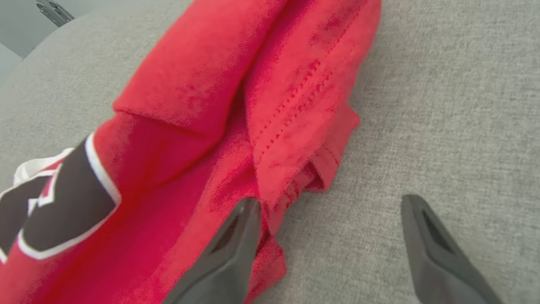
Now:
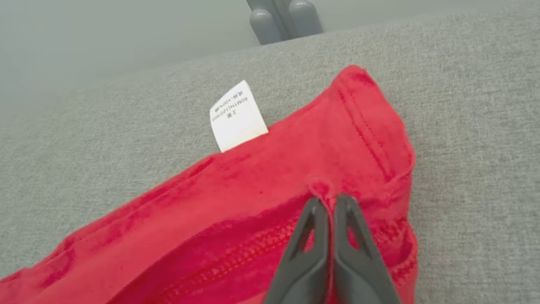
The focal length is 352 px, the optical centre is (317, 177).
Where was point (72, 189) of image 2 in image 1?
hidden
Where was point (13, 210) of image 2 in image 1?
hidden
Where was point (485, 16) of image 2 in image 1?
out of view
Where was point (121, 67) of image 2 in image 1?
out of view
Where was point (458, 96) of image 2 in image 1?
out of view
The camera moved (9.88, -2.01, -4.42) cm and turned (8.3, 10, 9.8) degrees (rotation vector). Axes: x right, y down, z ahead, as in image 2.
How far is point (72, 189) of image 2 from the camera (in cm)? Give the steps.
In image 1: hidden, so can't triangulate
Depth ≈ 22.2 cm
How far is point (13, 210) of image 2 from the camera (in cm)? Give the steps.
In image 1: hidden, so can't triangulate
Depth ≈ 23.0 cm
